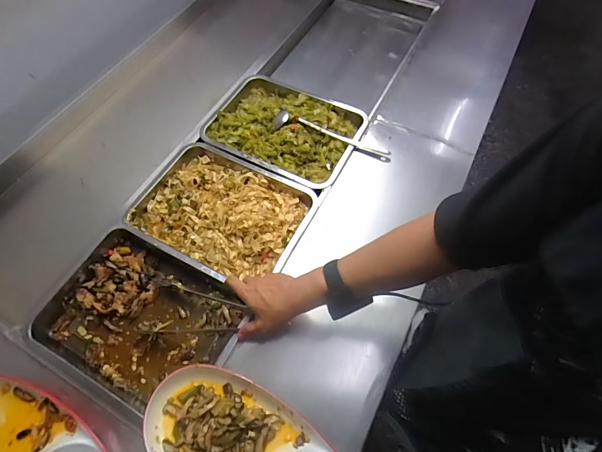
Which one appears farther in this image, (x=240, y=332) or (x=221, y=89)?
(x=221, y=89)

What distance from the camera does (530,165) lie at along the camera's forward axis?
0.320 m

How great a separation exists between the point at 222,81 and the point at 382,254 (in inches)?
32.46

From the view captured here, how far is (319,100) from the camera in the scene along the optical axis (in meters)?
0.909

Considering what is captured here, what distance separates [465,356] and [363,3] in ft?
4.421

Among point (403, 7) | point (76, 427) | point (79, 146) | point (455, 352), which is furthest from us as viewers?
point (403, 7)

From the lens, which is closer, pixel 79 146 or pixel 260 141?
pixel 260 141

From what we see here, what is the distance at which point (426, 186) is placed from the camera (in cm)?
84.8

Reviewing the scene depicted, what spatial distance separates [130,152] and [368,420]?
0.894m

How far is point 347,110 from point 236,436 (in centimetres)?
75.0

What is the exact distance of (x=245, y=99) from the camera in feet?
3.112

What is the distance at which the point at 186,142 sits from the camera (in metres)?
0.844

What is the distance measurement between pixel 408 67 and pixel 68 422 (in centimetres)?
112.3

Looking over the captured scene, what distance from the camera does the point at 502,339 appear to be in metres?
0.306

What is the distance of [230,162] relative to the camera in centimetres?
81.8

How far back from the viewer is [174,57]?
1002mm

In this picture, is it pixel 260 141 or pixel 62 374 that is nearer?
pixel 62 374

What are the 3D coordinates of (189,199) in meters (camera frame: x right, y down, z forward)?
(-0.240, -0.058, 0.759)

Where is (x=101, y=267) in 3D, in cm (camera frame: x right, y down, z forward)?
(-39.5, 8.1, 69.9)

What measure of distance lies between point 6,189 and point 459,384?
3.445 ft

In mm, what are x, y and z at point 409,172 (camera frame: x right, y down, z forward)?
(255, -126, 839)

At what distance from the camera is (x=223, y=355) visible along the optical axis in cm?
59.7

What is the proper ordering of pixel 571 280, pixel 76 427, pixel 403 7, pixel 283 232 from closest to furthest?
pixel 571 280 < pixel 76 427 < pixel 283 232 < pixel 403 7
